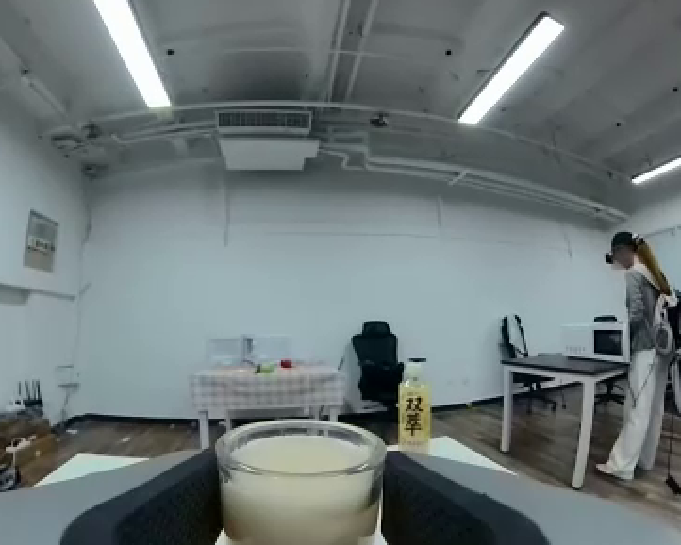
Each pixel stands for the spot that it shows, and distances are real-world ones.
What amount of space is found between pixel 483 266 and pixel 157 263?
3.828 m

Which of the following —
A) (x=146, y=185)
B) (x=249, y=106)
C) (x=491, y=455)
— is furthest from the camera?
(x=146, y=185)

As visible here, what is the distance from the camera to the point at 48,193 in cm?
187.0

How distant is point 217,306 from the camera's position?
8.794 ft

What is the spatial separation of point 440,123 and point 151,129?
3062 mm

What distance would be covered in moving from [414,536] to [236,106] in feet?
9.191

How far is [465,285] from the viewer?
340.0 centimetres

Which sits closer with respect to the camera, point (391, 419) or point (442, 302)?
point (391, 419)

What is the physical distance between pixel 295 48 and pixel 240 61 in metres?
0.509

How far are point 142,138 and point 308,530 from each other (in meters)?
3.288

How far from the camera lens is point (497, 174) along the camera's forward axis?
10.344 ft

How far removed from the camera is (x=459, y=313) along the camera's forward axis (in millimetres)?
3308

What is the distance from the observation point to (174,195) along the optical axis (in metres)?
2.786

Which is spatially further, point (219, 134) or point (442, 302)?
point (442, 302)

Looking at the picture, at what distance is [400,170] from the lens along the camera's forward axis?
3.025m

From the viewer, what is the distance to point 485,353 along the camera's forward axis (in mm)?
3298

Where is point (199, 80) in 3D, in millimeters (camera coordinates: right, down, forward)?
(-1244, -1835, 2231)

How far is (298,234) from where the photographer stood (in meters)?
3.028

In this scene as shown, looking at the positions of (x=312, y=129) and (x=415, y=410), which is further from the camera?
(x=312, y=129)

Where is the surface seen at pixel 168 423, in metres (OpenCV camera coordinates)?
(-1.727, 1.519, 2.319)

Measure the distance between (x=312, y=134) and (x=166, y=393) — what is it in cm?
297.4

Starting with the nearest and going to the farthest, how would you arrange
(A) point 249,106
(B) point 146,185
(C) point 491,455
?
(C) point 491,455 < (A) point 249,106 < (B) point 146,185

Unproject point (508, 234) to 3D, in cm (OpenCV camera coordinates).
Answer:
(230.8, -55.1, 373.8)
